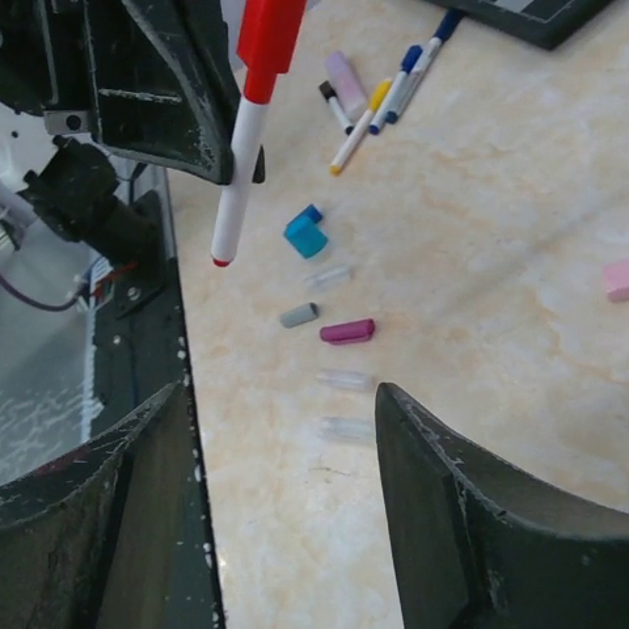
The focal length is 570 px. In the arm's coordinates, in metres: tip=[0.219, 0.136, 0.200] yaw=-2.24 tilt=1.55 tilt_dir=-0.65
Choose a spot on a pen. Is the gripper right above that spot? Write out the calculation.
Pen: at (261, 39)
Spot straight below the gripper: (496, 569)
Gap right in the image ≈ 0.026 m, ignoring height (the point only appears left of the landing spot because of the viewpoint)
Gap up in the image ≈ 0.077 m
Image right, in the arm's axes = (cos(yaw), sin(yaw)) = (cos(-2.24), sin(-2.24)) = (-0.620, -0.784)
Image up, in the arm's axes = (-sin(yaw), cos(yaw)) = (0.784, -0.620)
Move = gap right × image right + gap up × image up = 0.026 × (-0.620, -0.784) + 0.077 × (0.784, -0.620) = (0.044, -0.068) m
New position = tip + move = (0.219, 0.136) + (0.044, -0.068) = (0.263, 0.068) m
Length of the move = √(0.044² + (-0.068)²) = 0.081 m
Lined up (within 0.02 m)? 0.081 ≥ 0.02, so no
